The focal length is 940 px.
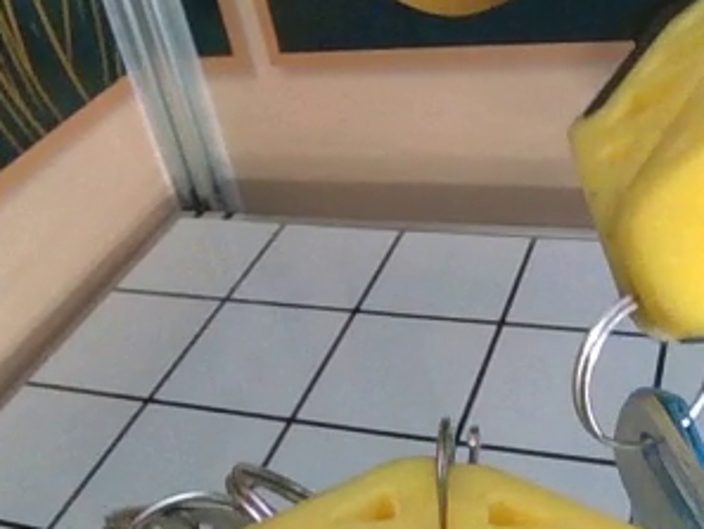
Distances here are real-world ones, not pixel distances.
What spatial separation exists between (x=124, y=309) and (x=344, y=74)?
24.4 cm

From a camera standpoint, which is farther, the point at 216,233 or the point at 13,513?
the point at 216,233

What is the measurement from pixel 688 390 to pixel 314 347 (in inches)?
9.12

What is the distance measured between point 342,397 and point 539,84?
279mm

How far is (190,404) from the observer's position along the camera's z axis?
59.1 centimetres

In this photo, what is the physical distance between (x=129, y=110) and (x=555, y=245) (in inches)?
14.39

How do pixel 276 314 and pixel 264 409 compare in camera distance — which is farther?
pixel 276 314

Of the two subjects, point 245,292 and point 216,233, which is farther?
point 216,233

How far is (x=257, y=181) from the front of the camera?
2.740 ft

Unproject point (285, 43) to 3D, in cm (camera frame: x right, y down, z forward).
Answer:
(-5.2, -17.6, 74.0)

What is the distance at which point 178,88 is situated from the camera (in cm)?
78.2

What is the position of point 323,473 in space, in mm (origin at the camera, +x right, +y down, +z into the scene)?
(-14, 111, 521)

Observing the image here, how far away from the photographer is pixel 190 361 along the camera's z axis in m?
0.624

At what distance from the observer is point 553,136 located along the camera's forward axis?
2.298 ft

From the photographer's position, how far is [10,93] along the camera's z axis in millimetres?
655

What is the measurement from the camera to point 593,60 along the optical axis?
2.136 ft

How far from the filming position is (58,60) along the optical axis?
0.695 m

